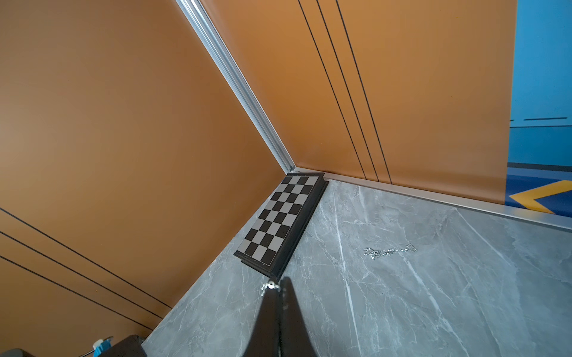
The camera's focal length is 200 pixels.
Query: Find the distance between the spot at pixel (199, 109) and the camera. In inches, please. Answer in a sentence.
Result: The camera is separated from the spot at pixel (199, 109) by 24.9 inches.
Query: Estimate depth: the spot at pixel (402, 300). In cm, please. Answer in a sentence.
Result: The spot at pixel (402, 300) lies at roughly 33.2 centimetres from the camera.
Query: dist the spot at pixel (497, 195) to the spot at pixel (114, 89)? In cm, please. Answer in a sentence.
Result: A straight line from the spot at pixel (497, 195) to the spot at pixel (114, 89) would be 86.9 centimetres long.
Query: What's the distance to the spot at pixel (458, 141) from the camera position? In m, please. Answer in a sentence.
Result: The spot at pixel (458, 141) sits 0.354 metres from the camera.
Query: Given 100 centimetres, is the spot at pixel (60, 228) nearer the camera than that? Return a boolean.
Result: True
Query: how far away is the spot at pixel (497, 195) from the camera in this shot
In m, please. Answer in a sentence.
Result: The spot at pixel (497, 195) is at a depth of 0.369 metres.
